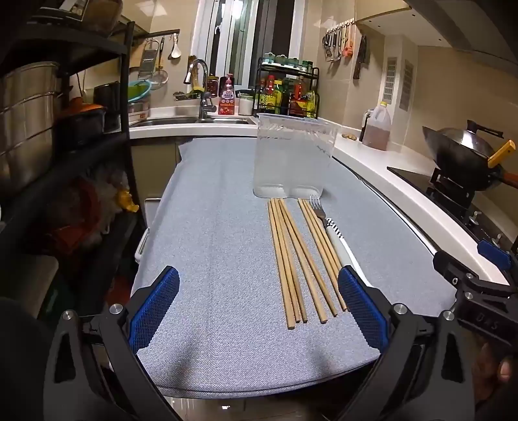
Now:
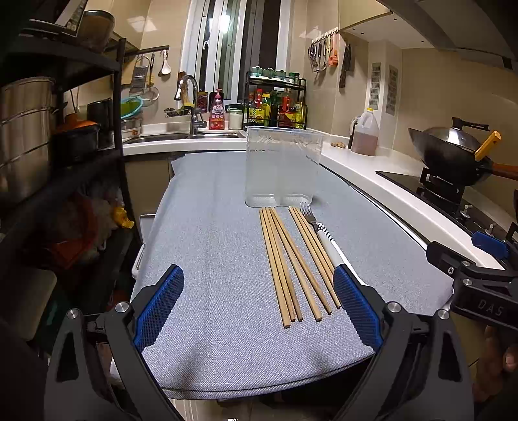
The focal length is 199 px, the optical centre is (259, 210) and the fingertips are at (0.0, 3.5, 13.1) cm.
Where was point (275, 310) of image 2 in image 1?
[280, 309]
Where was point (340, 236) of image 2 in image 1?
[348, 233]
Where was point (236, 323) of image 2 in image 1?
[239, 322]
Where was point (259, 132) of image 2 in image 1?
[271, 120]
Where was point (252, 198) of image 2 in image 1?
[260, 188]
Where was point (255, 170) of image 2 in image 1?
[264, 159]
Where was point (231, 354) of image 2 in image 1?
[232, 354]
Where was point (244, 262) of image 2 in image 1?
[250, 257]
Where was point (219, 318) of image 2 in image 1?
[221, 316]
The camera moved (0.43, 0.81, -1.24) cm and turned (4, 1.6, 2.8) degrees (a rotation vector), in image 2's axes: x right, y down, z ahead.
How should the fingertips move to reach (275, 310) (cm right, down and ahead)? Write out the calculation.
Match in image 1: (280, 309)
Lens distortion: small
Corrected for the turn = (280, 309) rotated by (-4, -1.6, -2.8) degrees = (280, 326)
Parallax in y = 326 − 310 = 16 px
Pixels from centre = 326 − 210 = 116 px
Depth = (focal length × move down − pixels from centre × move ahead) / parallax = (199 × 0.81 − 116 × (-1.24)) / 16 = (161.19 − (-143.84)) / 16 = 305.03 / 16 = 19.1 cm
Right of the camera ≈ 1.7 cm
Down from the camera ≈ 10.5 cm
From the fingertips = (right, down, depth) − fingertips = (1.7, 10.5, 19.1) − (0.0, 3.5, 13.1) = (1.7, 7.0, 6.0) cm
Between the fingers? no
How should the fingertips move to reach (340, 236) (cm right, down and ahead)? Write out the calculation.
Match in image 1: (348, 233)
Lens distortion: small
Corrected for the turn = (348, 233) rotated by (-4, -1.6, -2.8) degrees = (344, 243)
Parallax in y = 243 − 236 = 7 px, too small to triangulate
Depth ≈ 32.1 cm
Right of the camera ≈ 13.9 cm
Down from the camera ≈ 4.4 cm
From the fingertips = (right, down, depth) − fingertips = (13.9, 4.4, 32.1) − (0.0, 3.5, 13.1) = (13.9, 0.9, 19.0) cm
Between the fingers? no
